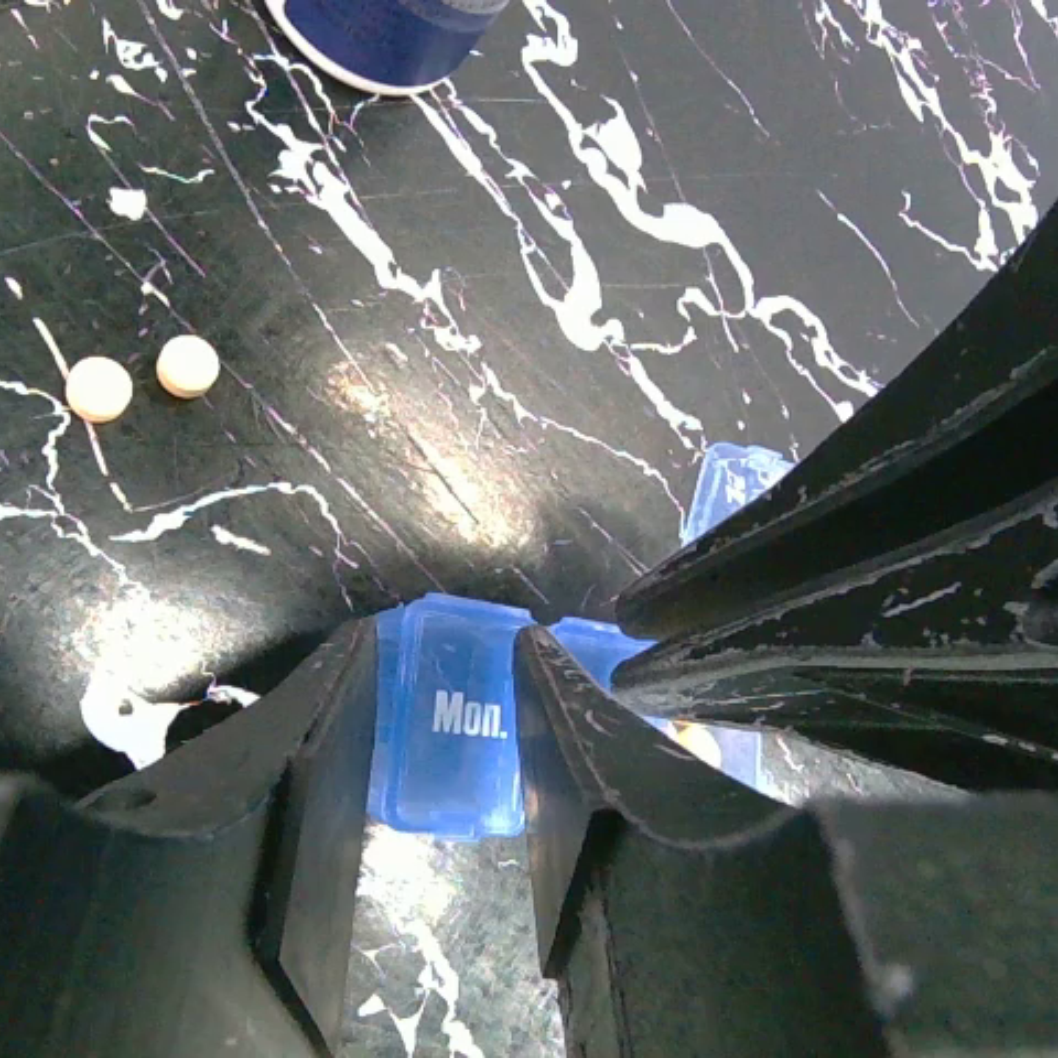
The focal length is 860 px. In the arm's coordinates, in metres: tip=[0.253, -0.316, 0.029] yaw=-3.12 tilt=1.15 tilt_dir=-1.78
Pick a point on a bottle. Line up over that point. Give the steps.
Bottle: pixel (384, 45)
Spot straight below the gripper: (441, 648)
Gap right in the picture ≈ -0.015 m
Gap up in the picture ≈ 0.116 m
Picture right, in the arm's axes = (cos(yaw), sin(yaw)) = (cos(-3.12), sin(-3.12)) = (-1.000, -0.022)
Picture up, in the arm's axes = (-sin(yaw), cos(yaw)) = (0.022, -1.000)
Move = gap right × picture right + gap up × picture up = -0.015 × (-1.000, -0.022) + 0.116 × (0.022, -1.000) = (0.018, -0.116) m
Target = tip + move = (0.253, -0.316) + (0.018, -0.116) = (0.271, -0.432) m
Length of the move = √(0.018² + (-0.116)²) = 0.117 m
Already lined up (within 0.02 m)? 0.117 ≥ 0.02, so no
